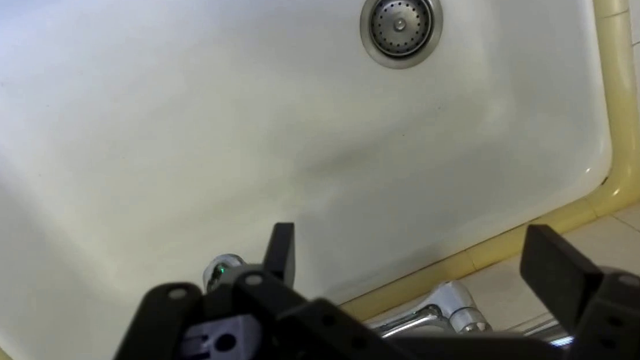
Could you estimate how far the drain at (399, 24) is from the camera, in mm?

The z-distance from the camera to the drain at (399, 24) is 558 millimetres.

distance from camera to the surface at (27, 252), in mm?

The surface at (27, 252) is at a depth of 537 millimetres.

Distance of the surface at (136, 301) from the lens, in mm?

The z-distance from the camera to the surface at (136, 301) is 641 millimetres.

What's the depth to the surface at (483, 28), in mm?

The camera is separated from the surface at (483, 28) by 564 millimetres.

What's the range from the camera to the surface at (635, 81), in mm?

The surface at (635, 81) lies at roughly 436 millimetres from the camera.

